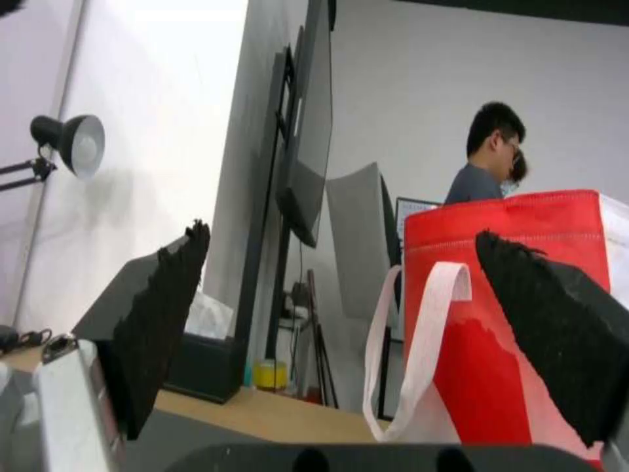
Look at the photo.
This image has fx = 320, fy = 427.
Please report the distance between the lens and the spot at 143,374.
Roughly 0.085 m.
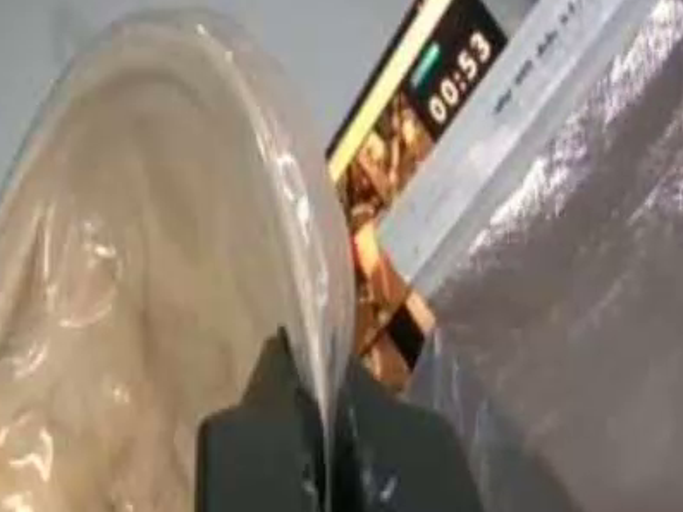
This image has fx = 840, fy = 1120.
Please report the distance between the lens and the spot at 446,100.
Roughly 1.352 m.
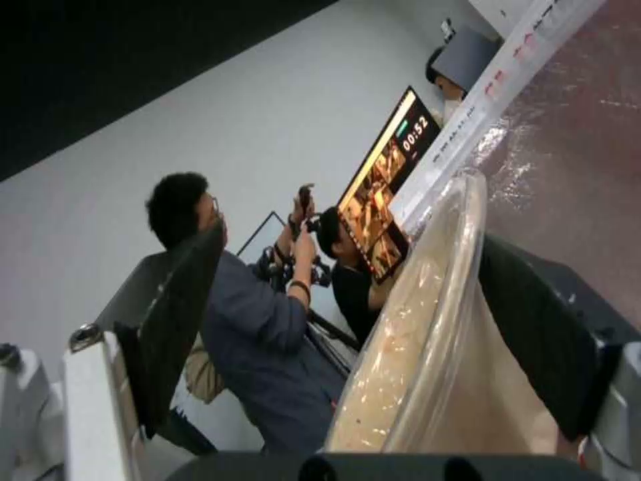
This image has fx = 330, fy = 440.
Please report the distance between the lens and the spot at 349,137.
Roughly 3.806 m.
